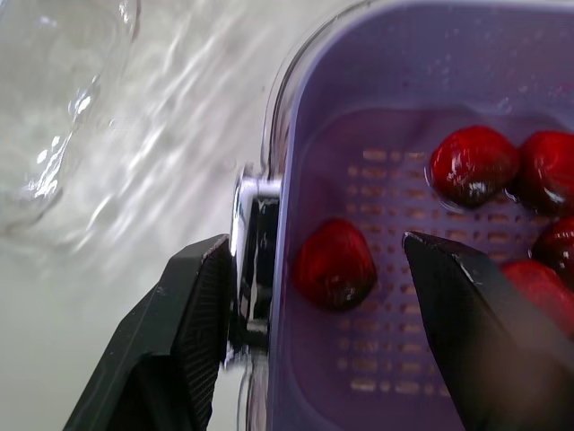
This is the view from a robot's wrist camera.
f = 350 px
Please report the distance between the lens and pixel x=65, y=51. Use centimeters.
It's about 17 cm away.
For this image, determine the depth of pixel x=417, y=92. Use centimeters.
Around 13 cm.
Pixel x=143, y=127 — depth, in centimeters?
It's about 16 cm away.
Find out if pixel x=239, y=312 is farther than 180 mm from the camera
no
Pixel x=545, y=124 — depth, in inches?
Maybe 6 in.
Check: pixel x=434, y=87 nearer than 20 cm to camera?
yes
